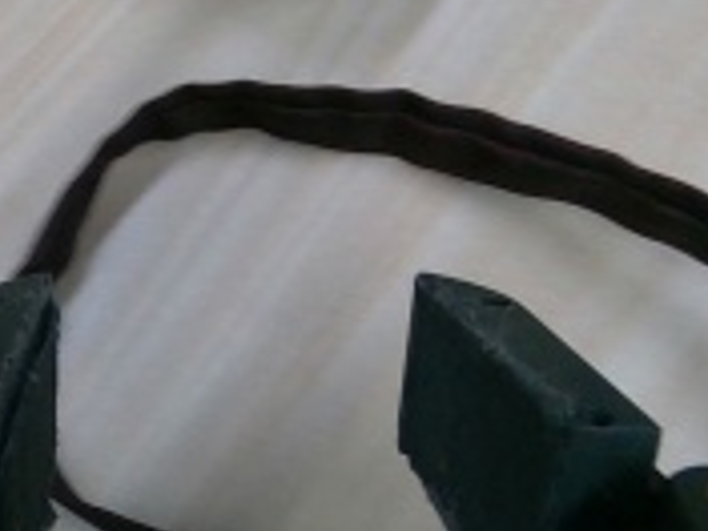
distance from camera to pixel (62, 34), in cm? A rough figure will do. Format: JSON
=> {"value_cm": 17}
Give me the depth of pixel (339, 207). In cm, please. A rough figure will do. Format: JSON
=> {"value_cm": 16}
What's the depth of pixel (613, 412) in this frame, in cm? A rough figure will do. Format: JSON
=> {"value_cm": 8}
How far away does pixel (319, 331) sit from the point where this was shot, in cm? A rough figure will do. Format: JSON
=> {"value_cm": 16}
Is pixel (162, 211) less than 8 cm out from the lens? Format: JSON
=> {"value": false}
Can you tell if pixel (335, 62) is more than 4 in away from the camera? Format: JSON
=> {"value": true}
